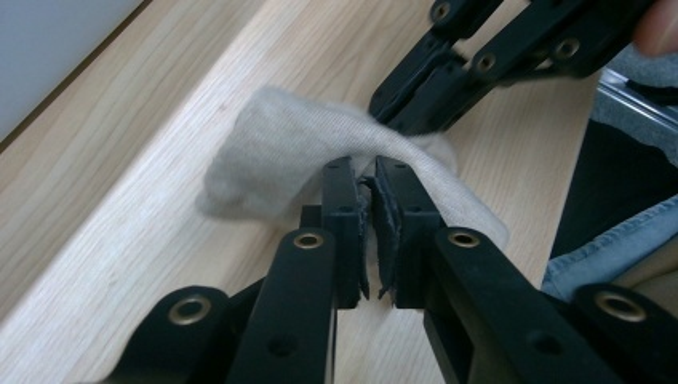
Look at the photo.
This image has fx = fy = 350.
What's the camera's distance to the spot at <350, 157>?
Approx. 0.103 m
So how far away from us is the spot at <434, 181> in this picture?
Approx. 0.099 m
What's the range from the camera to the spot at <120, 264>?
Approx. 0.129 m
